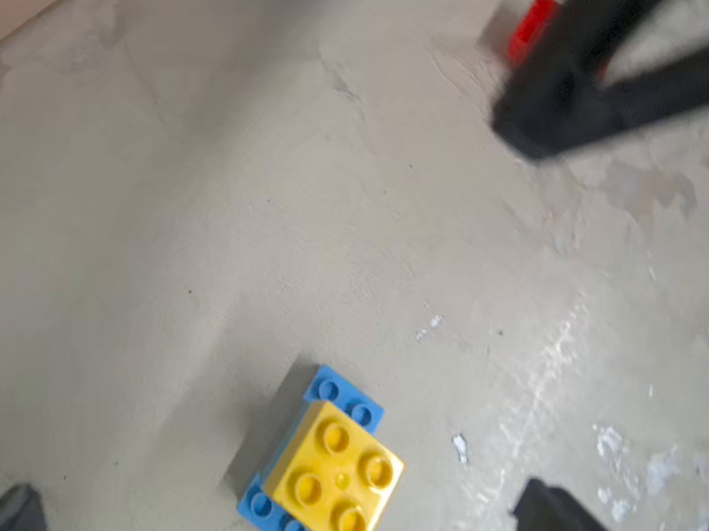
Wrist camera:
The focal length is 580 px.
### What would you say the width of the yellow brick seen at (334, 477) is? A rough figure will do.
Roughly 3cm

